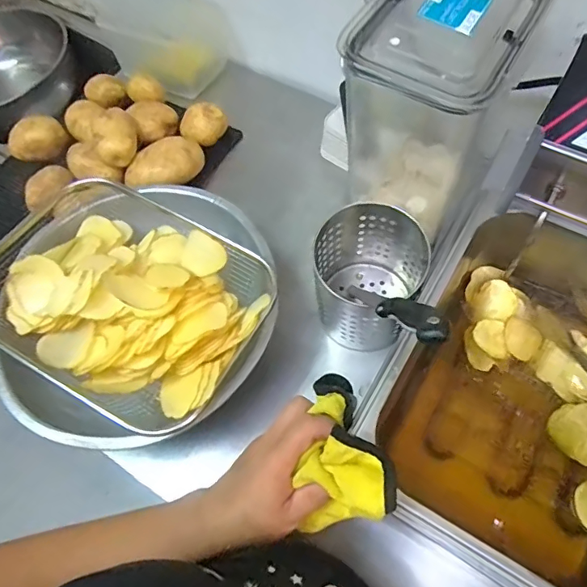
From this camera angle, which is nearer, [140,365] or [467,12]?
[467,12]

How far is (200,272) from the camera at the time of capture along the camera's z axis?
531 mm

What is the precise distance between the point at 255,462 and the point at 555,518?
30.4 cm

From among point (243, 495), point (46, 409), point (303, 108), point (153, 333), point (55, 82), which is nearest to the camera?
point (243, 495)

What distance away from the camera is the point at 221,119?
2.277 feet

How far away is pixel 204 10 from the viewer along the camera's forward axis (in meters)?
0.765

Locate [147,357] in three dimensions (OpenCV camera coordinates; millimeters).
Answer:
(-142, 63, 481)

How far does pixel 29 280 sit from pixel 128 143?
0.837 feet

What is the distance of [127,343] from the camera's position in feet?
1.583

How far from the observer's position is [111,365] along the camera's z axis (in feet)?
1.578

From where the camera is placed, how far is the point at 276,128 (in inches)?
31.35

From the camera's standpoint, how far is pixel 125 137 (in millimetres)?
664

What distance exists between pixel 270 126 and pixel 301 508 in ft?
2.024

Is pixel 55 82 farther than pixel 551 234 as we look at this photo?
Yes

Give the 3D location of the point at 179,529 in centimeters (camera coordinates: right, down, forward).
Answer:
(-8.3, 17.3, 36.3)

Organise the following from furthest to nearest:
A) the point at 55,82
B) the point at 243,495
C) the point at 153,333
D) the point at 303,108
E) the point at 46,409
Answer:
the point at 55,82 → the point at 303,108 → the point at 46,409 → the point at 153,333 → the point at 243,495

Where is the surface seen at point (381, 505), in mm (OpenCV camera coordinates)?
(60, 145, 328)

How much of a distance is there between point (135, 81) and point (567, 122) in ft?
1.969

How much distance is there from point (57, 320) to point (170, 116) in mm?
359

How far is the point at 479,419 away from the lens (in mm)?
490

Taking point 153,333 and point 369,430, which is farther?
point 153,333

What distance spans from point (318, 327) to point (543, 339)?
0.867ft

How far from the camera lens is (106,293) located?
19.20 inches
